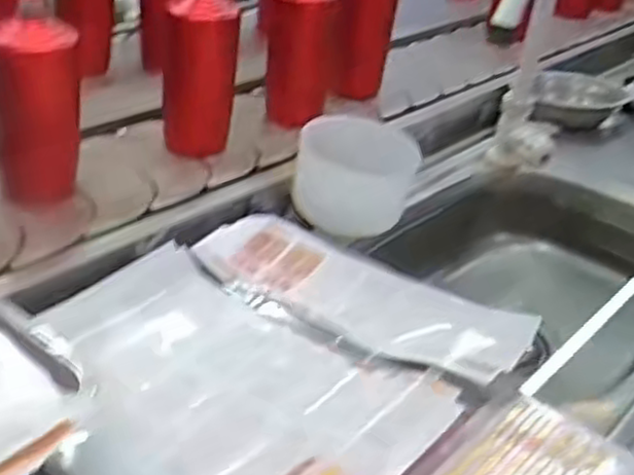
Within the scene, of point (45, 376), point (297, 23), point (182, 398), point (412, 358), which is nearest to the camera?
point (45, 376)

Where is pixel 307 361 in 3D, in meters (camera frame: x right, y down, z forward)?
(-0.009, 0.095, 0.585)

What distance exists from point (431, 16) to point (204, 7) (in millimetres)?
935

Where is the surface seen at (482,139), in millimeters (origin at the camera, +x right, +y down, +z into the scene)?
(204, -124, 943)

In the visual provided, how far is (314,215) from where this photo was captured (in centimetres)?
75.7

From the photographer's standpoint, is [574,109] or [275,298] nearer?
[275,298]

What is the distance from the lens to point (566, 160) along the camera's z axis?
1.12 meters

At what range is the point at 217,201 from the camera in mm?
729

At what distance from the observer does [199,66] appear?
79.4 centimetres

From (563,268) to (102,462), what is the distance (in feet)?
1.92

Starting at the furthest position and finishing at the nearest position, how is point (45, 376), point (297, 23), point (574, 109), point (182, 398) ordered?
point (574, 109)
point (297, 23)
point (182, 398)
point (45, 376)

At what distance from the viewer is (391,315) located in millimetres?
639

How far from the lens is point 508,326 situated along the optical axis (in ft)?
1.99

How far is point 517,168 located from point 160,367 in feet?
1.82

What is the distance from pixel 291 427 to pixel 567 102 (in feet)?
2.54

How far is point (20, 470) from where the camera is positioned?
392 mm

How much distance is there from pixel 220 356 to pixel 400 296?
0.17 meters

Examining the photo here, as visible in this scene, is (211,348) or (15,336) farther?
(211,348)

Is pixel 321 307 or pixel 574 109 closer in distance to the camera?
pixel 321 307

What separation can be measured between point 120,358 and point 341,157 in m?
0.31

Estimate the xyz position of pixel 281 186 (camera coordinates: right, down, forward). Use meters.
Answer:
(-0.038, -0.053, 0.762)

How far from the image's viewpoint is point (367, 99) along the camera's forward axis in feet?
3.40

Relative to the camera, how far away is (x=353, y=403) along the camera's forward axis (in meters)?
0.55
